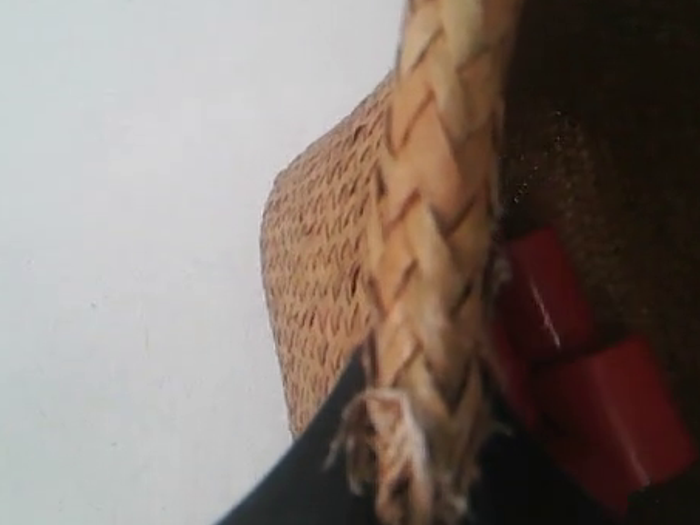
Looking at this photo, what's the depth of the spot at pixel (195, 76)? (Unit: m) 0.476 m
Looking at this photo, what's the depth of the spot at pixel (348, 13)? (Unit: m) 0.523 m
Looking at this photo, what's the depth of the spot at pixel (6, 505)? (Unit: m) 0.342 m
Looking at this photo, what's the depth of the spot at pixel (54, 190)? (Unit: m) 0.423 m
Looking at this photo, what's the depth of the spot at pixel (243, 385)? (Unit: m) 0.383 m
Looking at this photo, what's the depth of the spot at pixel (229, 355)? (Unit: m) 0.389 m
